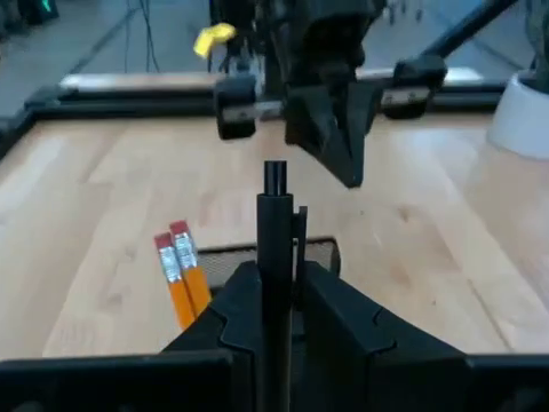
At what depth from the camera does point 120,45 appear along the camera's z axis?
129.54 inches

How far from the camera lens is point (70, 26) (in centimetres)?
375.2

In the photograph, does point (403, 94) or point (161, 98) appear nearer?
point (403, 94)

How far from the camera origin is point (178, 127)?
0.508 m

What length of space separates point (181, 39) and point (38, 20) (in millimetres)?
1828

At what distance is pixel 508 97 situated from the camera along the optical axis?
469 mm

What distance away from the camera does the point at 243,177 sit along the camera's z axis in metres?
0.421

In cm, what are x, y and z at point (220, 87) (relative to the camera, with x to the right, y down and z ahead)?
(-4.1, -8.9, 27.8)

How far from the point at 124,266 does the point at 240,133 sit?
155mm

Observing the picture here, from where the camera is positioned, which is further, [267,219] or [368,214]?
[368,214]

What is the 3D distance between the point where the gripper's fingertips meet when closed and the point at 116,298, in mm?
228

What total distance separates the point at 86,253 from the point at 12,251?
7.1 centimetres

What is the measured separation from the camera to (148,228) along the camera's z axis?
35.2cm

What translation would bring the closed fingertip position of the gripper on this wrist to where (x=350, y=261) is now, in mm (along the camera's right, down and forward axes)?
(64, 28, 219)

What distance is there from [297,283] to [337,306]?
0.090 ft

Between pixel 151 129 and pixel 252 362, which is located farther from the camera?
pixel 151 129

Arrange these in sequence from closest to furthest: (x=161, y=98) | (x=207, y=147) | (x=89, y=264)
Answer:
(x=89, y=264) → (x=207, y=147) → (x=161, y=98)

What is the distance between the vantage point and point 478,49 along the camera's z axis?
10.447ft

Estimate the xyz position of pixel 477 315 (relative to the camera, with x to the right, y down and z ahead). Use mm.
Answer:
(154, 83, 292)

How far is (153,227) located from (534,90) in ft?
1.510

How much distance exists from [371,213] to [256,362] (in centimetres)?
33.1

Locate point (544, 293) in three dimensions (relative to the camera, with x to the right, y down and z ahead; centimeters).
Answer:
(21.6, 7.0, 31.0)

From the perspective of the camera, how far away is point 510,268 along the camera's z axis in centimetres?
32.9

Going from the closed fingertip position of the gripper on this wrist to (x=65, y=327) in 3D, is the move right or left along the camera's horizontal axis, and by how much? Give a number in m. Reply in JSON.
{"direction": "left", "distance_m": 0.159}

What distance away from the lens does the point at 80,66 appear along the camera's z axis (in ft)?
9.552

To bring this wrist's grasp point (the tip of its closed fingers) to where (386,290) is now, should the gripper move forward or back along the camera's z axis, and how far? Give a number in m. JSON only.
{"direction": "forward", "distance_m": 0.197}

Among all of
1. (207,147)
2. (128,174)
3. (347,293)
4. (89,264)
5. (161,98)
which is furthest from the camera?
(161,98)
